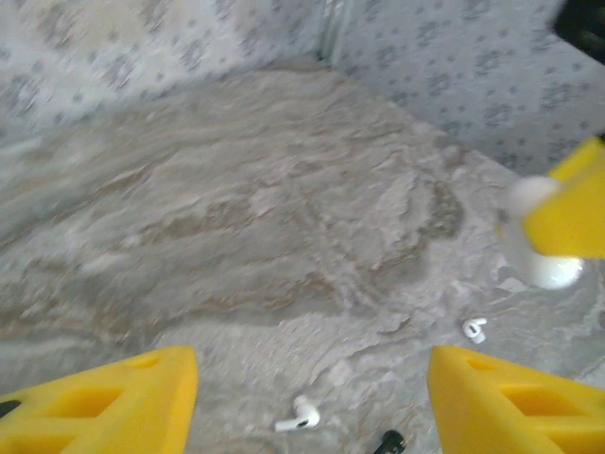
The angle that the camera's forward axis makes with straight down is 44°.
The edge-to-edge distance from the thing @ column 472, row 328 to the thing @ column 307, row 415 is 0.16 m.
